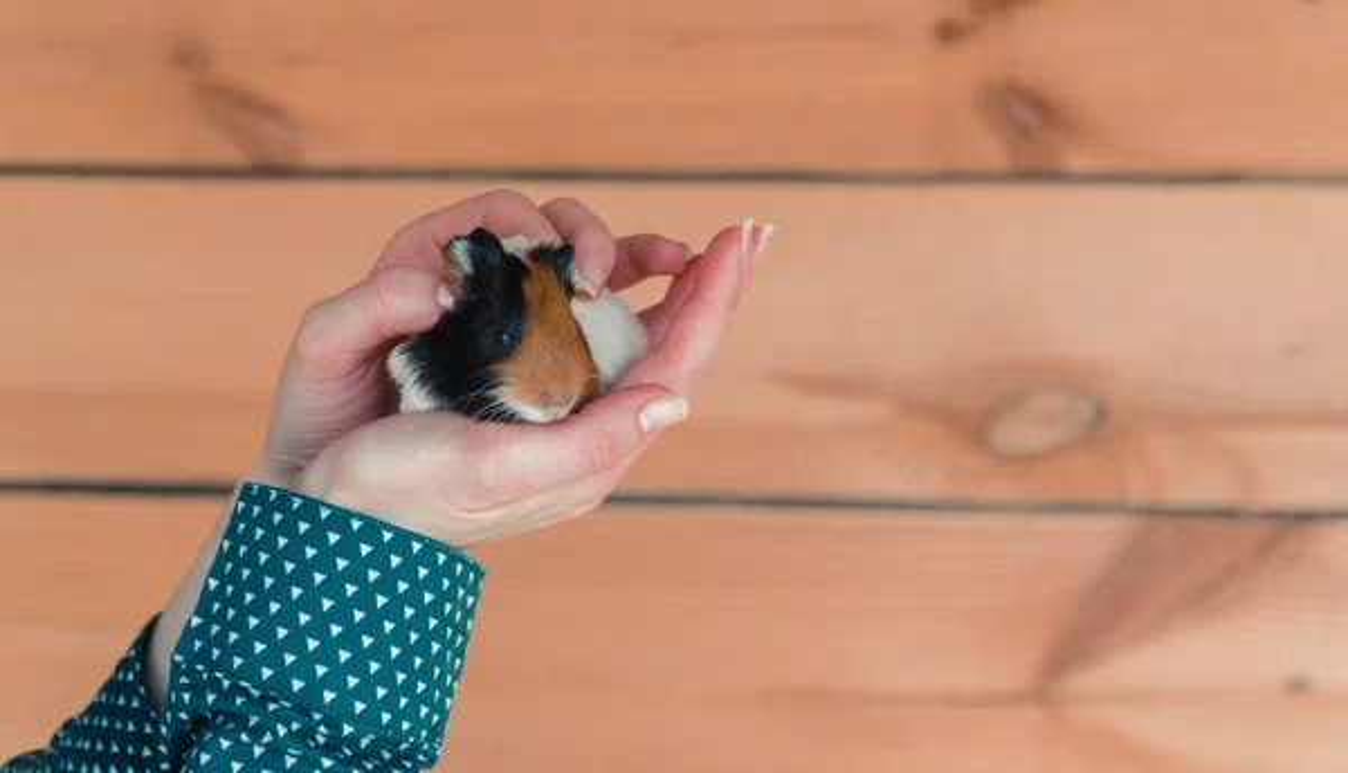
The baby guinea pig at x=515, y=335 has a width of 6.5 centimeters.
